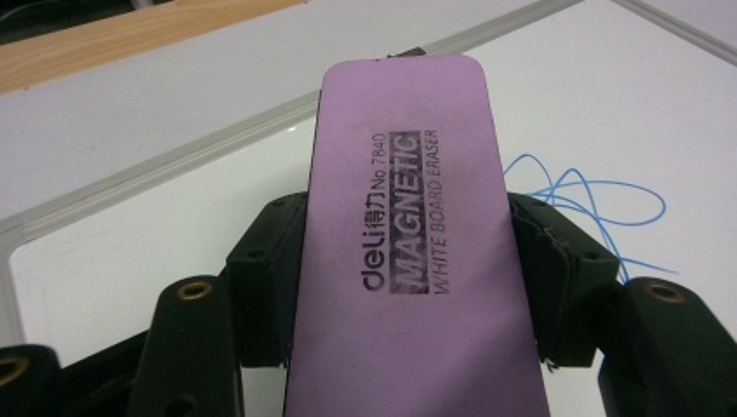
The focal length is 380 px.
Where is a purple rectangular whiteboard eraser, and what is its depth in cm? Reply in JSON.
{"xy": [416, 339], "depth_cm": 7.5}
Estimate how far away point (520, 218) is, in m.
0.083
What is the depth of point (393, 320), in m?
0.076
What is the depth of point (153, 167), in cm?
19.2
